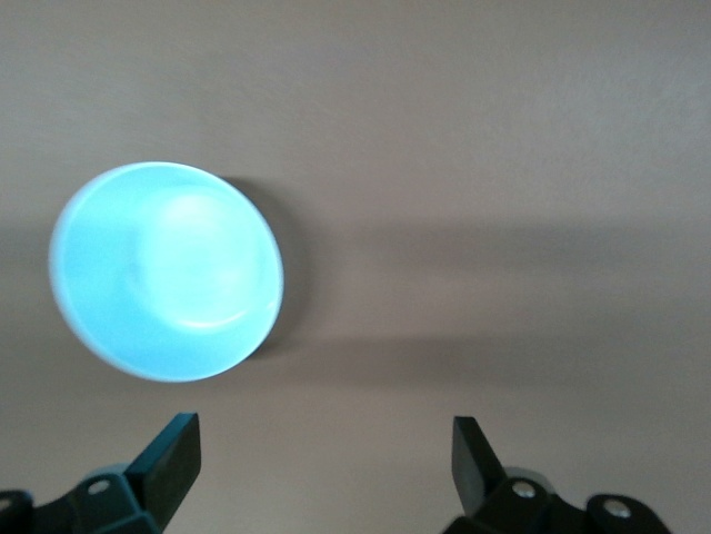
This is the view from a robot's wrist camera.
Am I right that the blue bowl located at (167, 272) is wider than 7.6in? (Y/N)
N
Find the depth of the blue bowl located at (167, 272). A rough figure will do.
26cm
